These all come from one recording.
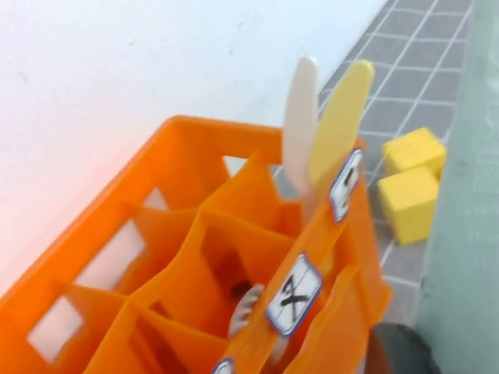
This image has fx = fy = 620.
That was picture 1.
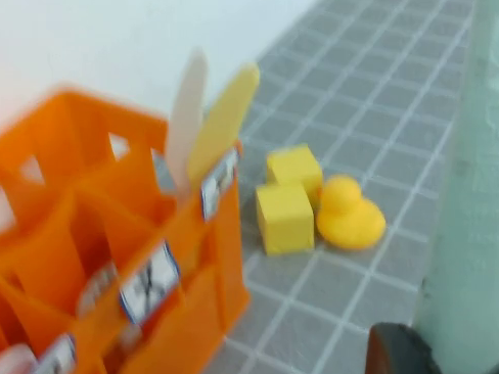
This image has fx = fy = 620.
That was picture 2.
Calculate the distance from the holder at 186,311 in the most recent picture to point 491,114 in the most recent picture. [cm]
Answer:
About 26.4 cm.
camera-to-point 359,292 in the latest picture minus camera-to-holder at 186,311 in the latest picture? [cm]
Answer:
About 9.9 cm.
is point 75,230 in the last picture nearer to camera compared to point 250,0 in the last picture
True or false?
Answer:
True.
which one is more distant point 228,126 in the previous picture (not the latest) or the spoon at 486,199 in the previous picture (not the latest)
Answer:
Point 228,126 in the previous picture (not the latest).
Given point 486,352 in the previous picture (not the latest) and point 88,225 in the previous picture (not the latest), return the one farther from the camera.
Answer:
Point 88,225 in the previous picture (not the latest).
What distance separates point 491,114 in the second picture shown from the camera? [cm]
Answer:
About 11.0 cm.
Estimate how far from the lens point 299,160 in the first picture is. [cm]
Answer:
About 33.7 cm.
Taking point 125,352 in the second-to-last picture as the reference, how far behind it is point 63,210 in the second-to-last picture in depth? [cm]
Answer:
About 7.7 cm.
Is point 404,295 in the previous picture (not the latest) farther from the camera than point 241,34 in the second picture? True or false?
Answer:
False.
